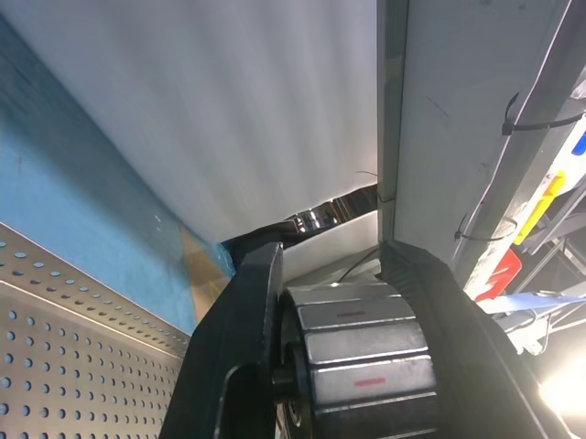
1. Let me know the depth of point (21, 106). Use cm.
34.3
2. Depth of point (361, 320) from the viewer? Use cm.
7.3
3. how far away is point (435, 267) from the camera in this shot
Use cm.
8.2
4. Can you estimate how far point (220, 26) is from point (208, 107)? Use cm.
11.9
5. Estimate how far from the lens point (274, 50) is. Use cm.
49.7
6. Quick check: how far is point (274, 50) from point (21, 106)? Use cm.
30.9
